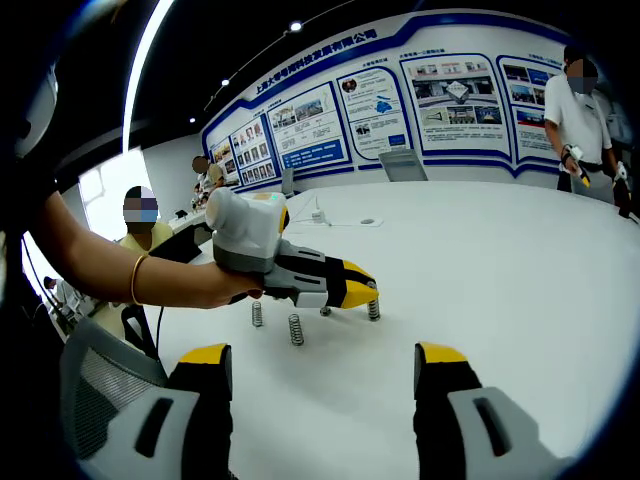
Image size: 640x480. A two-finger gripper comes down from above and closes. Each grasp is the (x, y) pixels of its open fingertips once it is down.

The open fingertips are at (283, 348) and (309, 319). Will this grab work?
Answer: No

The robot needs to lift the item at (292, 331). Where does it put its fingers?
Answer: [[275, 330], [318, 322]]

